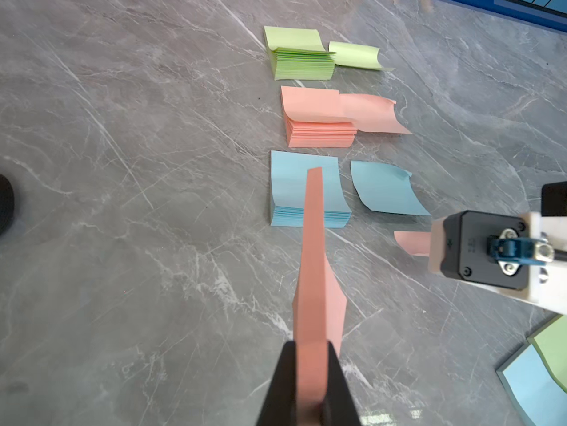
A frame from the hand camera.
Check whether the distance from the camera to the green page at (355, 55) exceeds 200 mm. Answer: yes
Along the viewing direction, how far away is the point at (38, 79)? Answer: approximately 29.9 cm
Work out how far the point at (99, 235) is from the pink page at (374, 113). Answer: approximately 32.2 cm
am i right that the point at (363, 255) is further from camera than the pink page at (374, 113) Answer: no
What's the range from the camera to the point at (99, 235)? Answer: approximately 26.5 cm
